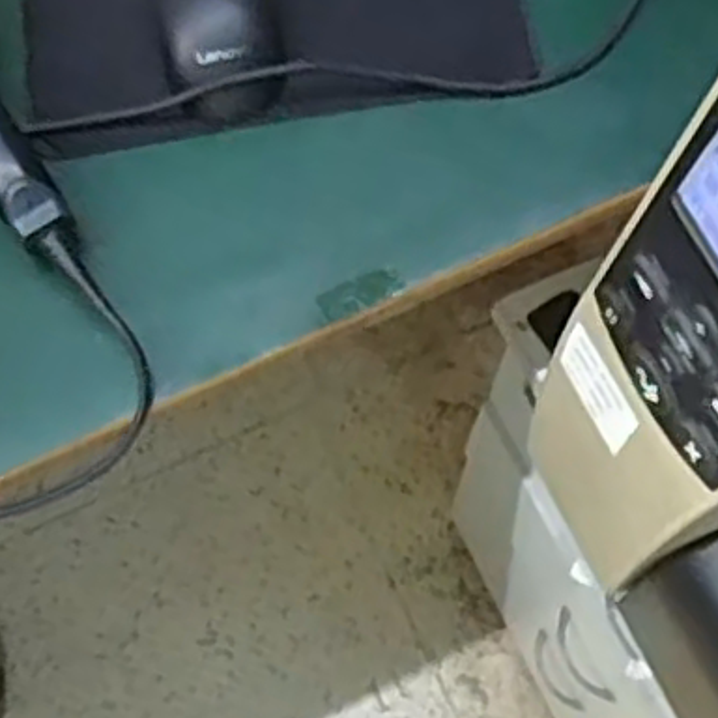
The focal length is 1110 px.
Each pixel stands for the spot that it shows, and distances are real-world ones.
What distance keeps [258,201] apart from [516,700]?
0.82m

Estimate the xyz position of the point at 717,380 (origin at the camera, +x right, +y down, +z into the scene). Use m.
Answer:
(0.110, 0.007, 0.350)

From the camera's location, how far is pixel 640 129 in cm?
55.0

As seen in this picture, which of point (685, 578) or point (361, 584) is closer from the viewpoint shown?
point (685, 578)

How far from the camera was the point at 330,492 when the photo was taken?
1.24m

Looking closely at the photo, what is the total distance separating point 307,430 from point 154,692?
326 mm

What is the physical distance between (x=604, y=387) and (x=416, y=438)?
2.768 ft

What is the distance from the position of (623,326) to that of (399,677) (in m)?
0.87

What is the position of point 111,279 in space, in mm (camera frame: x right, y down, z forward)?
(-116, -37, 514)

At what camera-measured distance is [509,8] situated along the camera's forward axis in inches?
22.42

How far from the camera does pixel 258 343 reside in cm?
51.8

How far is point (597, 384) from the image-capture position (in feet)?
1.42

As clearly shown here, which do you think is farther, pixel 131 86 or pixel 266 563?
pixel 266 563

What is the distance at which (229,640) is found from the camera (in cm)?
118.8

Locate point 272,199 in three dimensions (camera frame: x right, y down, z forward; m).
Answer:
(-0.041, -0.076, 0.528)

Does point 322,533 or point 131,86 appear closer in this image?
point 131,86

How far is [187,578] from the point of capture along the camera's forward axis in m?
1.21

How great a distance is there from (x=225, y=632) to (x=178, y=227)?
29.93 inches

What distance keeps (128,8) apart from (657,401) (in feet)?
1.15

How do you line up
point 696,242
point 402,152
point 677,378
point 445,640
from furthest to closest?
point 445,640 > point 402,152 > point 677,378 > point 696,242

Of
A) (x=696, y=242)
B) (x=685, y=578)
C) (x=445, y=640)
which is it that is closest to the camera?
(x=696, y=242)

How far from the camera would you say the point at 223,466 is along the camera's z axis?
1247 millimetres

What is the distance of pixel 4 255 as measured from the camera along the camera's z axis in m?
0.52
